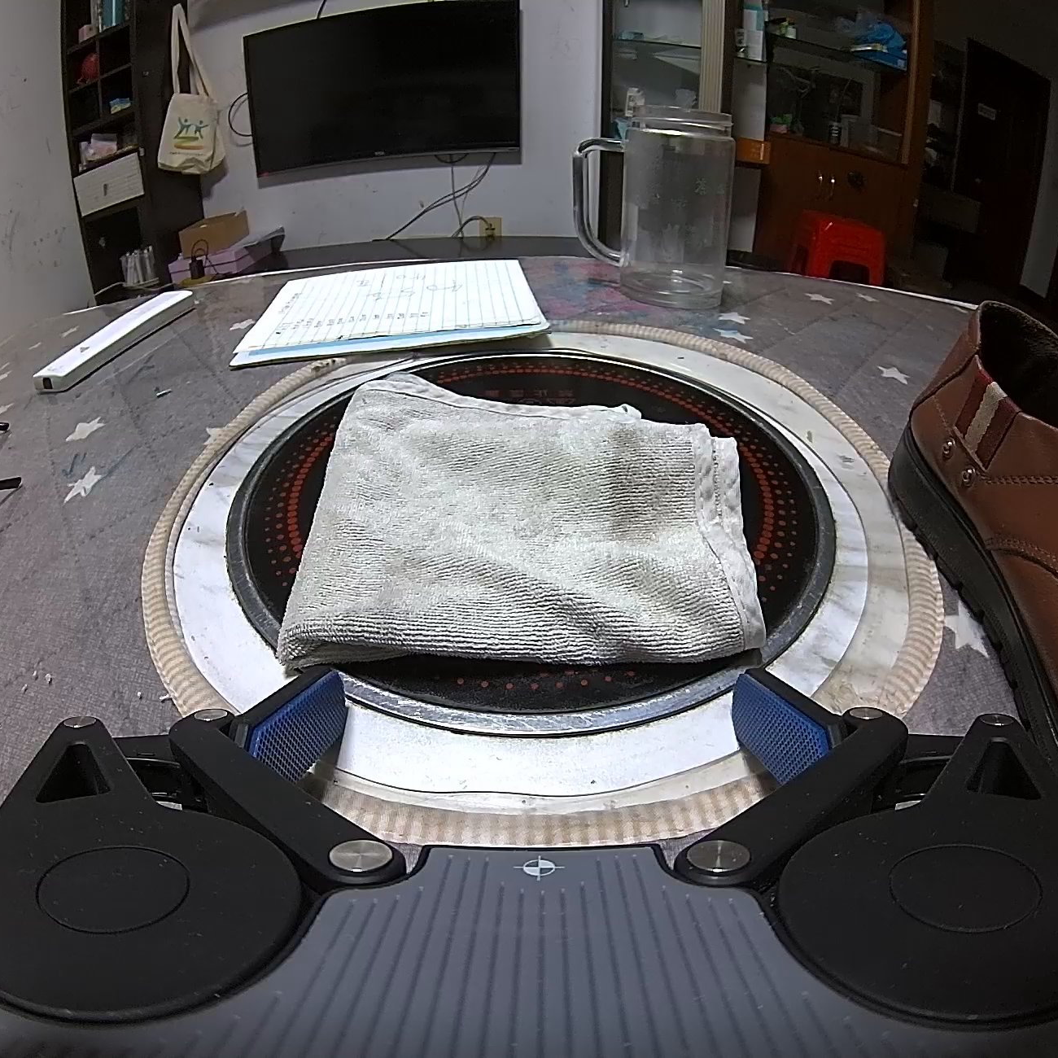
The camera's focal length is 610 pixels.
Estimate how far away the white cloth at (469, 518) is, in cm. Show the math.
True size ≈ 13.8 cm
Opposite edges: (314, 520), (741, 515)
Apparent size = sqrt((741 - 314)^2 + (520 - 515)^2) = 427 px
Distance from the camera = focal length * true size / apparent size = 610 * 13.8 / 427 = 19.7 cm
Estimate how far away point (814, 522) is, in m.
0.208
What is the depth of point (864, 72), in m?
1.701
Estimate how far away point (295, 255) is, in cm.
202.6
